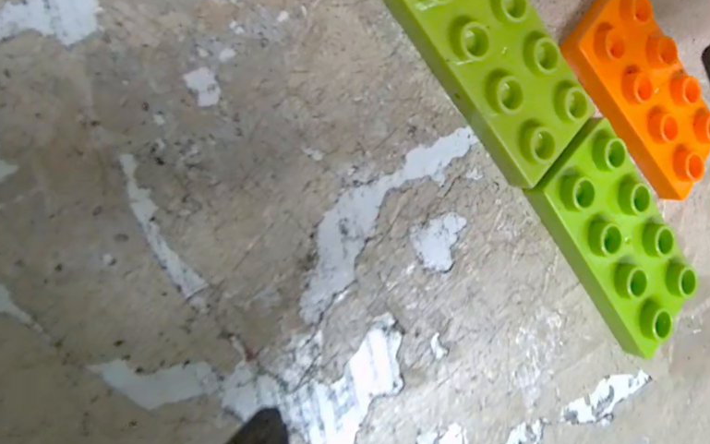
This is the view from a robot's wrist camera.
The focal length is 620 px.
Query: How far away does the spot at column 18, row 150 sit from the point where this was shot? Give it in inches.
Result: 5.1 in
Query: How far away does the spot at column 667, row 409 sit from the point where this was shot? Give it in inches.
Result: 7.9 in
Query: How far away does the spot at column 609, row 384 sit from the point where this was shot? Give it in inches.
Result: 7.4 in
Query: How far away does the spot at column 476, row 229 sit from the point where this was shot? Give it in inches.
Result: 6.6 in
